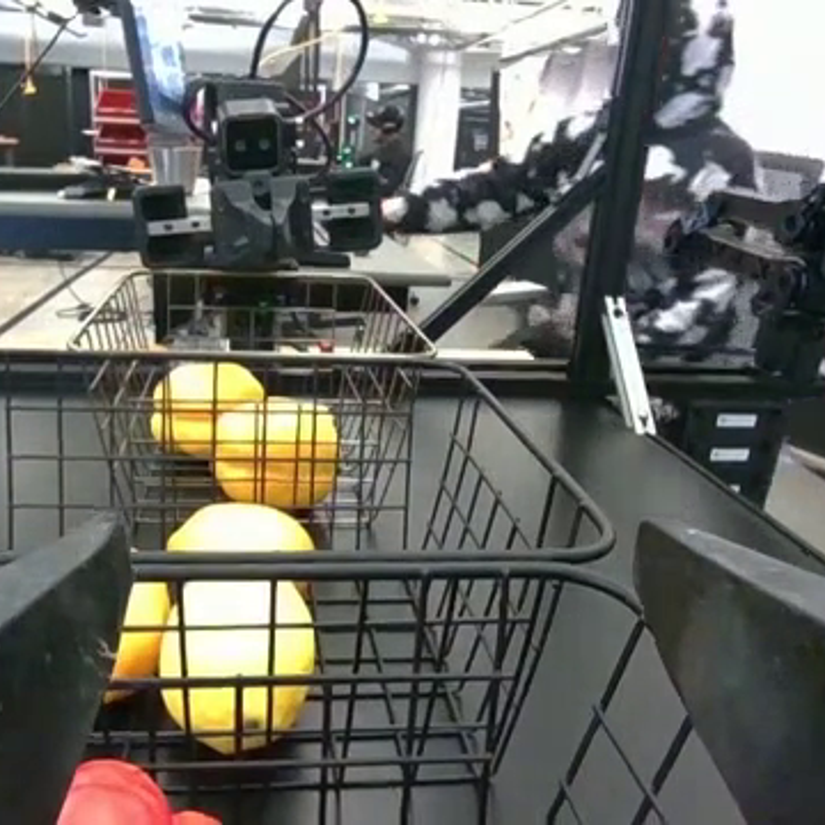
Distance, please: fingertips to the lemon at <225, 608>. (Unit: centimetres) 21.3 cm
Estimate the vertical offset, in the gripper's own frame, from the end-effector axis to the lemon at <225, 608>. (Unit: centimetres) 12.4 cm down
